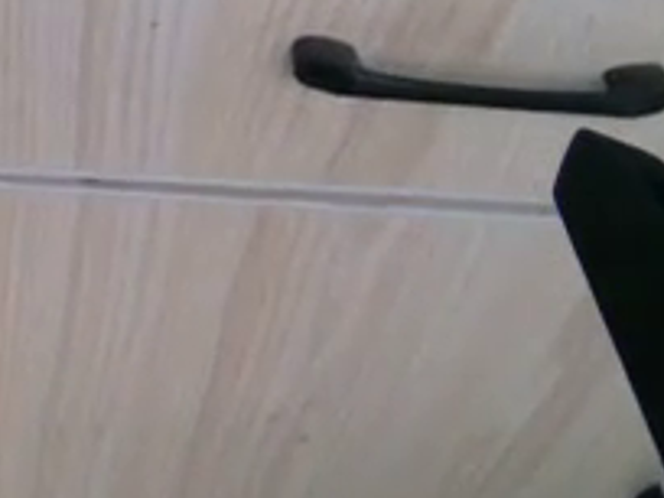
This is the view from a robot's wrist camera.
Distance of the spot at pixel (265, 284) from the lens? In centimeters, please. Tell me briefly. Relative to the camera, the spot at pixel (265, 284) sits at a depth of 46.2 centimetres.
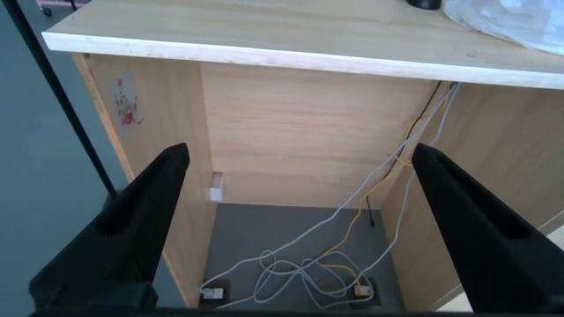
Distance of the spot at pixel (171, 93) from the lens? In centimeters, please. Tell me briefly. Relative to the camera, the spot at pixel (171, 93) sits at a depth of 61.4 centimetres.
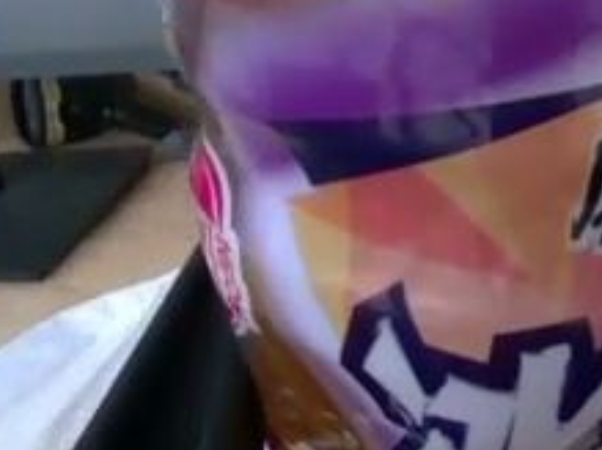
Distance of the spot at pixel (380, 344) from the lens? In centimeters, please. Tell me briefly. Relative to the camera, the spot at pixel (380, 344) sits at a depth of 7.2 centimetres.
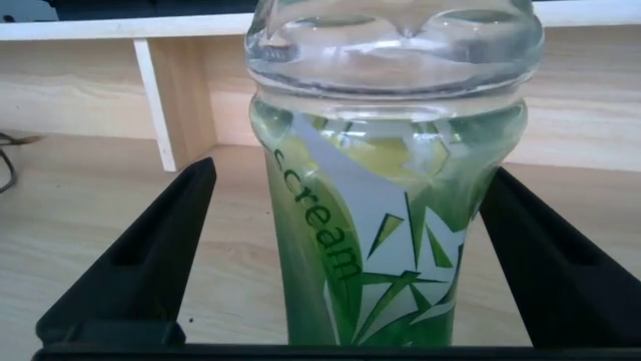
Distance of the spot at pixel (595, 167) from the lens? In centimeters, please. Tell me briefly. Relative to the camera, the spot at pixel (595, 167) sits at a depth of 38.0 centimetres.
